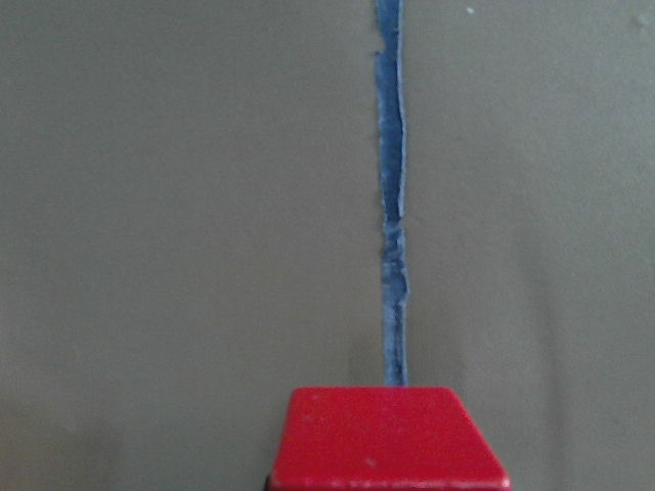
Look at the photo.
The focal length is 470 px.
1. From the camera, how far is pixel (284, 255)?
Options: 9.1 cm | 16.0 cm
16.0 cm
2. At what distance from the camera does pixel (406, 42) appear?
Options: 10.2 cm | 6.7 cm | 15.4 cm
15.4 cm
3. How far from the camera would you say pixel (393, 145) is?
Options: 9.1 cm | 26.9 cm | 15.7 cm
15.7 cm
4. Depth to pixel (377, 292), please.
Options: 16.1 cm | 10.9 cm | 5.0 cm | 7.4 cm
16.1 cm
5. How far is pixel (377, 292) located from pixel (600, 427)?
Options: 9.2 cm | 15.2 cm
9.2 cm
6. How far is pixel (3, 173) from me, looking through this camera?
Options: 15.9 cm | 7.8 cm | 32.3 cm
15.9 cm
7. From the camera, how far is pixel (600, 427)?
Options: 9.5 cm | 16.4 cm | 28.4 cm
16.4 cm
